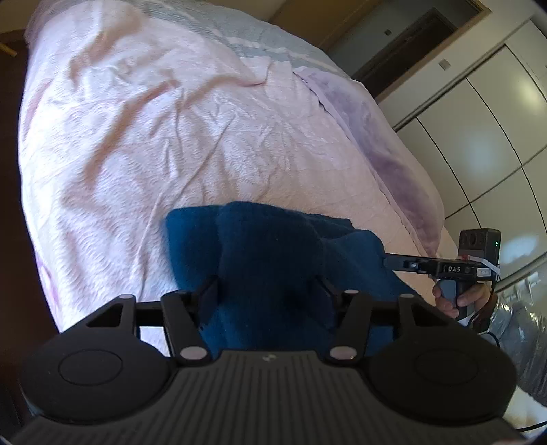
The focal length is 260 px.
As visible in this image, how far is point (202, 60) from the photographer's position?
341 millimetres

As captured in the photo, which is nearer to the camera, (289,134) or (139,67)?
(139,67)

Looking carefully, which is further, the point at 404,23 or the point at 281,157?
the point at 404,23

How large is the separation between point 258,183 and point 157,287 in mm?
185

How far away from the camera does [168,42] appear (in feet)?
1.009

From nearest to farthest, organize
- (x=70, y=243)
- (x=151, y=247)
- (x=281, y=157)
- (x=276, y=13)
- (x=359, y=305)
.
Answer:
1. (x=359, y=305)
2. (x=70, y=243)
3. (x=151, y=247)
4. (x=281, y=157)
5. (x=276, y=13)

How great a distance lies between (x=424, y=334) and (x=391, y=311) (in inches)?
0.85

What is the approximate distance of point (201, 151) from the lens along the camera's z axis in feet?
0.829

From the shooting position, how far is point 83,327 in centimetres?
6.0

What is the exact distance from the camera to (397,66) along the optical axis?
2138 millimetres

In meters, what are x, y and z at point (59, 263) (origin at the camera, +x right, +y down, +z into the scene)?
(-0.135, 0.026, 0.118)

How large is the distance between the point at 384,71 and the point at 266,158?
2.763 m

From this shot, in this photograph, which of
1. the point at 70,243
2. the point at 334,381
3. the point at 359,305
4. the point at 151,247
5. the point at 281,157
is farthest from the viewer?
the point at 281,157

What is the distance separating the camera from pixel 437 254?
634mm

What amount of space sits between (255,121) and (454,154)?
1.905 metres

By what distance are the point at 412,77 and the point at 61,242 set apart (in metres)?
2.211

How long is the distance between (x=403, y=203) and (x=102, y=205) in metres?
0.679

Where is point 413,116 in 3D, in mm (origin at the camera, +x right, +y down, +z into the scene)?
(1122, -835, 1651)

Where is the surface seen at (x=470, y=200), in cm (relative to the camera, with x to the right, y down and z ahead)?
(157.8, -17.7, 154.8)

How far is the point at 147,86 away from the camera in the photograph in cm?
22.3

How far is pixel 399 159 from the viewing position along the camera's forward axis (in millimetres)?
612

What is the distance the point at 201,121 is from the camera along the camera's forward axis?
0.274m

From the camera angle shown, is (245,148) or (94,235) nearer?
(94,235)
